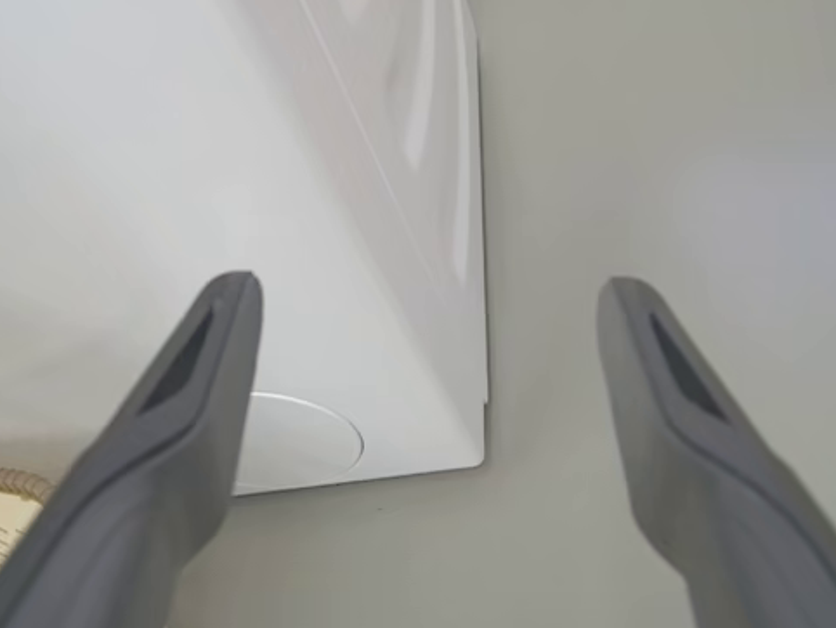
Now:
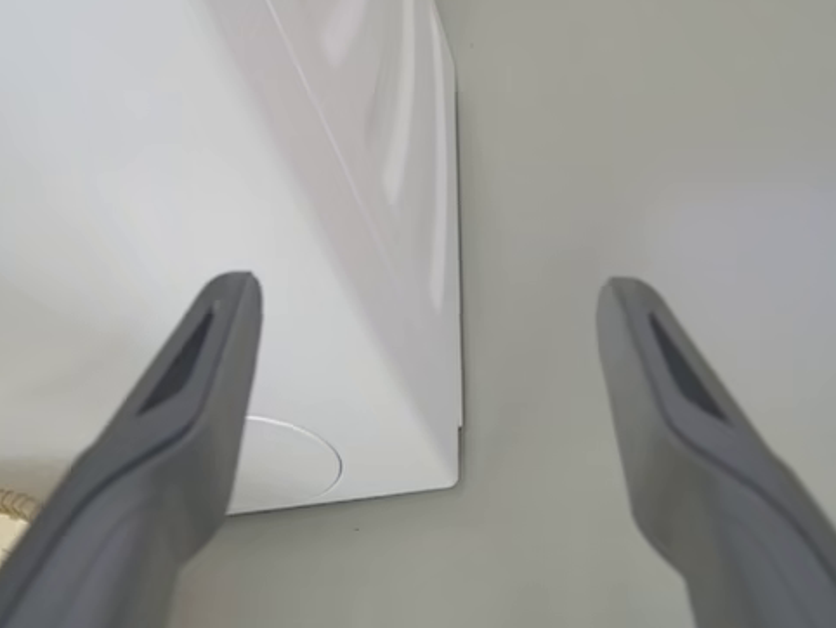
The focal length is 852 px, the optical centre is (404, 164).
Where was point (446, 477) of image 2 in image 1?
[471, 456]
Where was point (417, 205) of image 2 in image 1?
[439, 174]
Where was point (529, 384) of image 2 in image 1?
[558, 359]
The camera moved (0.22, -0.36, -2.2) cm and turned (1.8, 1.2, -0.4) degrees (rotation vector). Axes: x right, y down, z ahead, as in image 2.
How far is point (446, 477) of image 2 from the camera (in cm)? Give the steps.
Same point in image 1: (471, 456)
Lens distortion: small
With the camera's turn undone = (471, 456) rotated by (-1.8, -1.2, 0.4) degrees = (452, 486)
Shift in y = 486 - 477 = 9 px, too small to triangulate
Depth ~ 46.0 cm
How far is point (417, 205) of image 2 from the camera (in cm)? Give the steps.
Same point in image 1: (439, 174)
Lens distortion: small
With the camera's turn undone = (439, 174) rotated by (-1.8, -1.2, 0.4) degrees = (421, 201)
Shift in x = 421 - 417 = 4 px, too small to triangulate
Depth ~ 49.8 cm
